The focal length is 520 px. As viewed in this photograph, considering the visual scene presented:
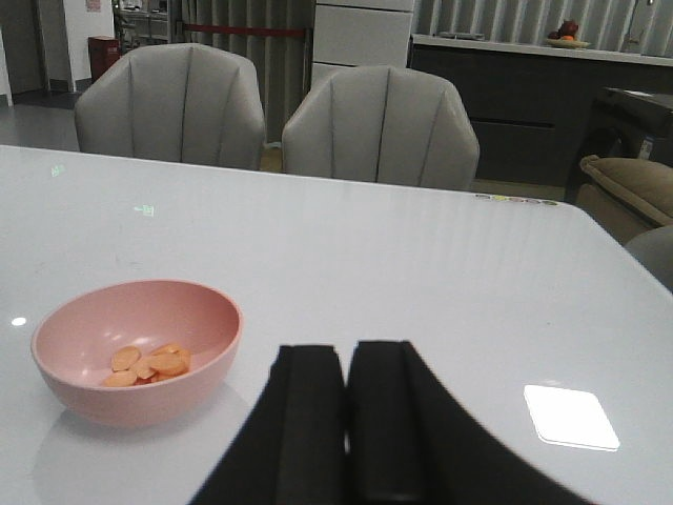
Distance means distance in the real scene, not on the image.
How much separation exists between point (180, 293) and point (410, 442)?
1.167ft

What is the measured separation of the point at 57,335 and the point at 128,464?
10.5 centimetres

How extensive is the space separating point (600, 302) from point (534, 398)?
0.713 feet

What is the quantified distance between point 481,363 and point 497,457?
396mm

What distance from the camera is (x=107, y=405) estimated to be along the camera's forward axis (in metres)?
0.304

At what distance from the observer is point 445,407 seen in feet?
0.298

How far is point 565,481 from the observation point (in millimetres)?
340

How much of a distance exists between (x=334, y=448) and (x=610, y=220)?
1.580 meters

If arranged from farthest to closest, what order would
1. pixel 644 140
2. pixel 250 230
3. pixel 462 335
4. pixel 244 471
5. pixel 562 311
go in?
pixel 644 140
pixel 250 230
pixel 562 311
pixel 462 335
pixel 244 471

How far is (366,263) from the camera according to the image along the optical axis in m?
0.618

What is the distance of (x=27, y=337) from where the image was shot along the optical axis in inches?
17.10

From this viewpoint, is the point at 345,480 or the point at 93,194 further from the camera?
the point at 93,194

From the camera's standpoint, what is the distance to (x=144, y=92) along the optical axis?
1368mm

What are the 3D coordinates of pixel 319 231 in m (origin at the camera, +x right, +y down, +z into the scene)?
(-0.019, -0.011, 0.695)

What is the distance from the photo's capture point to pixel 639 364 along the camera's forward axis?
47.2cm

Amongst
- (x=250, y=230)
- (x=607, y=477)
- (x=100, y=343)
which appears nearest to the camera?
(x=607, y=477)

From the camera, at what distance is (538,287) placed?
59.6 cm

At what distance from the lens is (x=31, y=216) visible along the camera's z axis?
2.189 feet

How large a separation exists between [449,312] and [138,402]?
322 mm

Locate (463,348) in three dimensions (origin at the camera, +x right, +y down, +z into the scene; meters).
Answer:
(0.118, 0.098, 0.471)

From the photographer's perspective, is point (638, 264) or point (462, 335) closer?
point (462, 335)

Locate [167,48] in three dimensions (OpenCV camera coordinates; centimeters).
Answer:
(-44.1, -50.8, 138.7)

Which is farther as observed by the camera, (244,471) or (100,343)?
(100,343)
